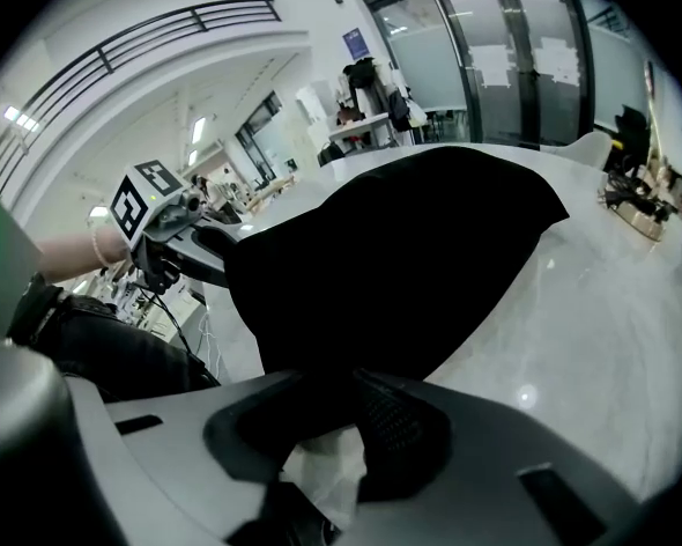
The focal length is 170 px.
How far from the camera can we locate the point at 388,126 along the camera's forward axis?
1.693 m

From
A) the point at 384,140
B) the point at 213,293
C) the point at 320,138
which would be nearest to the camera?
the point at 213,293

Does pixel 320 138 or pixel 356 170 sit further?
pixel 320 138

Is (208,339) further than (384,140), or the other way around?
(384,140)

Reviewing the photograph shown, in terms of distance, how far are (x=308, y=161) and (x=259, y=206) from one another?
2.840m

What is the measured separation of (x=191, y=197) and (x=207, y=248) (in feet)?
0.232

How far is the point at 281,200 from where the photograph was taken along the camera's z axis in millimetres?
507

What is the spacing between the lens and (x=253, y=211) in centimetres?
100.6

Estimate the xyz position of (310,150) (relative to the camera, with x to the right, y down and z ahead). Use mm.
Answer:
(-557, -2328, 2944)

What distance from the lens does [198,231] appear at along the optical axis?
0.182m

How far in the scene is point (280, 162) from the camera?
4212 millimetres

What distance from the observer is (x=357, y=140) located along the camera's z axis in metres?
2.222

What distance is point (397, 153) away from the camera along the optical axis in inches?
16.87

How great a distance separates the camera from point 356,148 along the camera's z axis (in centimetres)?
226.6

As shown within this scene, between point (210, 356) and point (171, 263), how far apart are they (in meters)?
1.663

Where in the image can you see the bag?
(403, 262)

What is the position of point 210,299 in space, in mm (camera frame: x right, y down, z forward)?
(-251, 47, 286)

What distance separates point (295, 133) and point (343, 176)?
3.453 m
